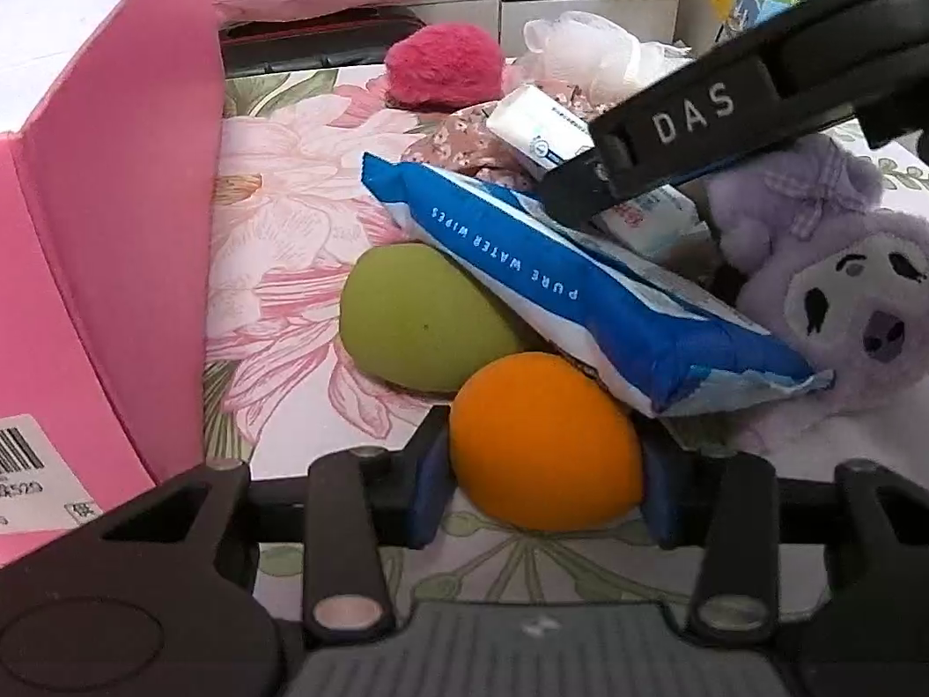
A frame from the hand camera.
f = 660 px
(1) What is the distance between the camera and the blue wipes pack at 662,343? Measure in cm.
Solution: 12.0 cm.
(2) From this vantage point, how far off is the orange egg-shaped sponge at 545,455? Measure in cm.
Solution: 12.0 cm.
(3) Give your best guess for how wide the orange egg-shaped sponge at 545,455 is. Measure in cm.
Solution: 3.8 cm.
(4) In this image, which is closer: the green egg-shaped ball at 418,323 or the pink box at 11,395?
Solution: The pink box.
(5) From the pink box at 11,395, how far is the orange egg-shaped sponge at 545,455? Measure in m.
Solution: 0.102 m.
